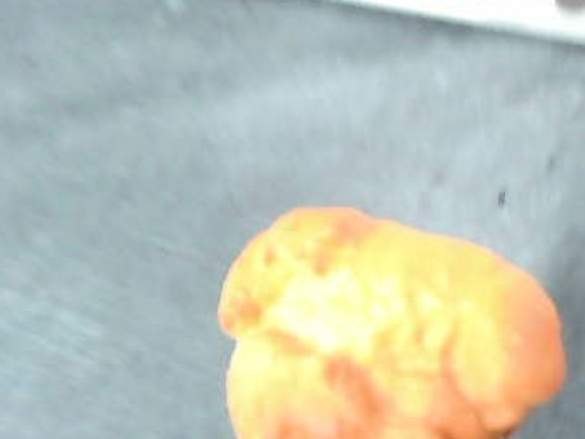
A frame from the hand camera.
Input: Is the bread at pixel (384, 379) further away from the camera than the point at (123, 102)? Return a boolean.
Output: false
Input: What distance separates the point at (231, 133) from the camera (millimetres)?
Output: 305 mm
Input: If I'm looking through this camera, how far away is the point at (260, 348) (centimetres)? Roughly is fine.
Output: 10 cm
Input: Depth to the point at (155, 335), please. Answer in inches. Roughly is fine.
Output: 11 in
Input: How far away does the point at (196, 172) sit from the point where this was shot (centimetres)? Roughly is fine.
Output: 30 cm
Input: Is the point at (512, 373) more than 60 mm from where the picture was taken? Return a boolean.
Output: true
